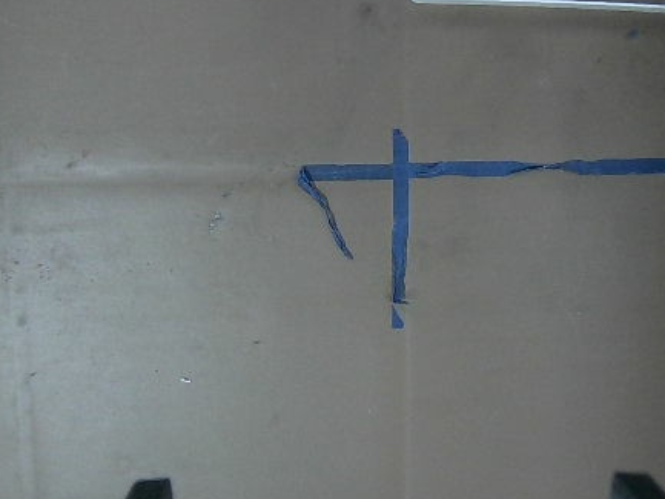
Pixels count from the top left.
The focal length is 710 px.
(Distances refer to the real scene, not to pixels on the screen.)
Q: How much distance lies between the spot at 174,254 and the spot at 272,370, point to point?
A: Around 9.9 cm.
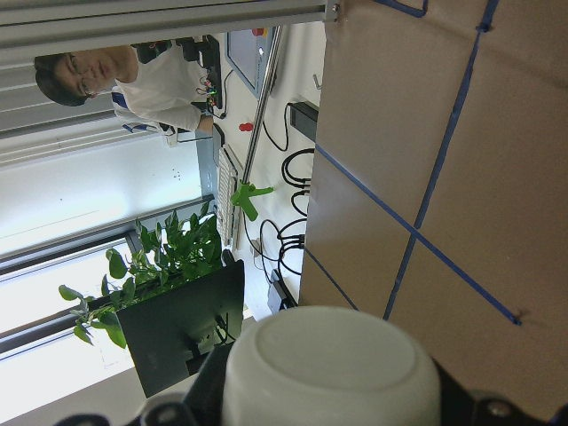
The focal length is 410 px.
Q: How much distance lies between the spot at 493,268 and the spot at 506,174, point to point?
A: Around 10.8 cm.
